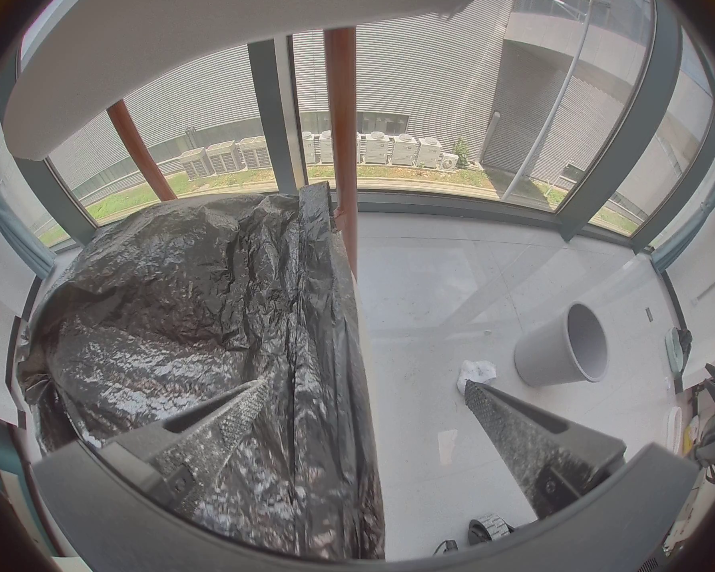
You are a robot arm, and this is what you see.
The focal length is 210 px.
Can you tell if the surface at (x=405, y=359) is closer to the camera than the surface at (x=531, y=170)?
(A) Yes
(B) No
A
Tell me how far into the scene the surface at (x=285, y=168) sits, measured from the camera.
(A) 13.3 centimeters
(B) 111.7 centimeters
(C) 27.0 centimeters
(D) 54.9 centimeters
D
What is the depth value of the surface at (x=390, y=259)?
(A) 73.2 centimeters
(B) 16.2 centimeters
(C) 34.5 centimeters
A
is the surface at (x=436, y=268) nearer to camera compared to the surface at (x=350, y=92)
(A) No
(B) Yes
A
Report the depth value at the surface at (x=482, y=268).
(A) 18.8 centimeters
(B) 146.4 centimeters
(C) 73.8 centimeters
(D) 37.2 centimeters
C
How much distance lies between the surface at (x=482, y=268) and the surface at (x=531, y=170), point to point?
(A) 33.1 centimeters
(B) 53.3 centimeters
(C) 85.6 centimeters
B
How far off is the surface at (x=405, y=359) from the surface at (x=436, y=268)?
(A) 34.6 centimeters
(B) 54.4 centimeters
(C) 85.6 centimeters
A
